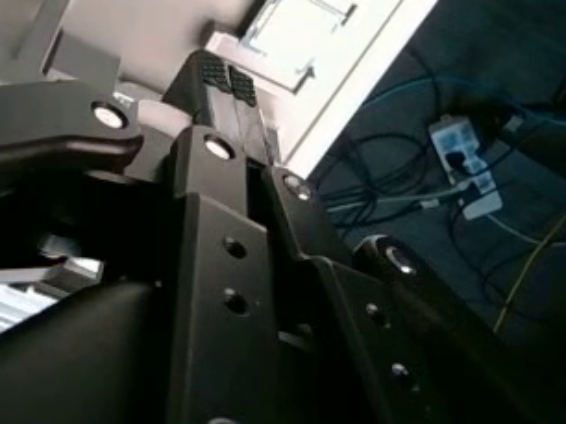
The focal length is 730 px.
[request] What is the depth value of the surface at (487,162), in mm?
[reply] It's about 1422 millimetres away.
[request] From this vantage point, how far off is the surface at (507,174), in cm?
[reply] I'd say 147.0 centimetres.
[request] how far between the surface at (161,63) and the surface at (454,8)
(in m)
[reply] Close to 0.975 metres.
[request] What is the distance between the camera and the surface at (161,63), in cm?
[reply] Roughly 37.1 centimetres.
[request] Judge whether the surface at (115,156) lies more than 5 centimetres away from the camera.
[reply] Yes
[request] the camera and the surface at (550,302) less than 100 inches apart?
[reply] Yes
